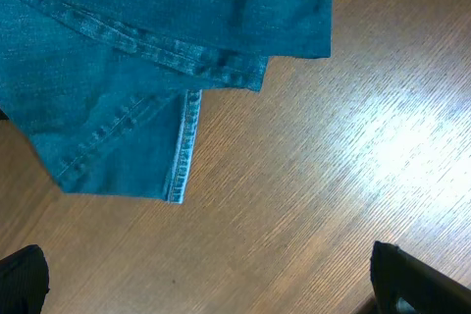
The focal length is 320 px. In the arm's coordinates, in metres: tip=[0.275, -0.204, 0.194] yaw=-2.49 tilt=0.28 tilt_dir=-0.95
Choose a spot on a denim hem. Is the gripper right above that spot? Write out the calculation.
Denim hem: at (183, 162)
Going straight down, the gripper lands at: (197, 152)
Error right in the image: about -0.012 m
Error up in the image: about -0.008 m
Image right, in the arm's axes = (cos(yaw), sin(yaw)) = (cos(-2.49), sin(-2.49)) = (-0.795, -0.606)
Image up, in the arm's axes = (-sin(yaw), cos(yaw)) = (0.606, -0.795)
Move = error right * image right + error up * image up = -0.012 * (-0.795, -0.606) + (-0.008) * (0.606, -0.795) = (0.005, 0.014) m
Goal = tip + move = (0.275, -0.204) + (0.005, 0.014) = (0.280, -0.190) m
Length of the move = sqrt(0.005^2 + 0.014^2) = 0.015 m
Lined up (within 0.02 m)? 0.015 < 0.02, so yes
